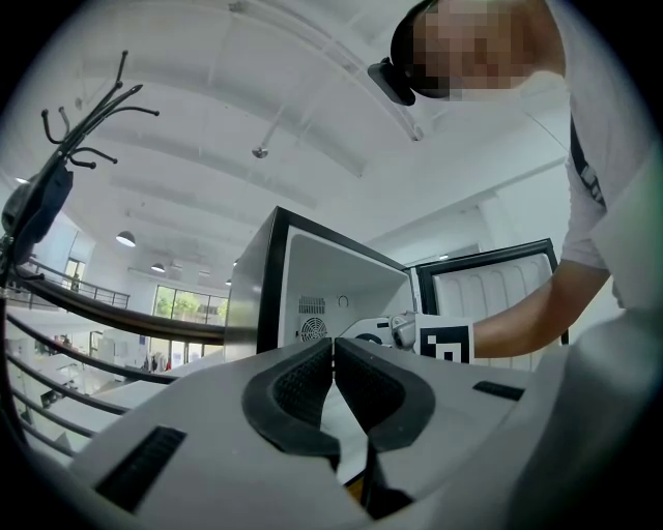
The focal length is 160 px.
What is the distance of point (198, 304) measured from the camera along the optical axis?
4538 mm

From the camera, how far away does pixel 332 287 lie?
1.430 ft

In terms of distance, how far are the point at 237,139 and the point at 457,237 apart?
5.18 m

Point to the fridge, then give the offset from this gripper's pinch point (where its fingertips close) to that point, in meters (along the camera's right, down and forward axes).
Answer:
[310, 278], offset (-0.062, -0.018, 0.258)

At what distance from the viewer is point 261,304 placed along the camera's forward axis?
0.15 metres

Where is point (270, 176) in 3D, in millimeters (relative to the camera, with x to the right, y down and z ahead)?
(-1360, -1933, 3043)

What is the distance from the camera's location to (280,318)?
16.1cm

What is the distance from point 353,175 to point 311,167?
0.91m

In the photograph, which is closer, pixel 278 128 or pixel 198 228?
pixel 278 128

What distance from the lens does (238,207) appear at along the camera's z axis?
3678 mm

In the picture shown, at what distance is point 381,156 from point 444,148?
1.21 m

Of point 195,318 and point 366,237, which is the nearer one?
point 366,237

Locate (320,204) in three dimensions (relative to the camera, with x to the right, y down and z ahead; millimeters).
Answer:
(-323, -1585, 3969)

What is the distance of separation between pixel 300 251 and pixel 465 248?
4.54 metres

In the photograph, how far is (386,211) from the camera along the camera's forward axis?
2587 millimetres

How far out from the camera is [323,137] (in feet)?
7.63

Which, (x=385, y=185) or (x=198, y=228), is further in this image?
(x=198, y=228)

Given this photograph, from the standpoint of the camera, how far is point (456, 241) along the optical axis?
3.26 metres
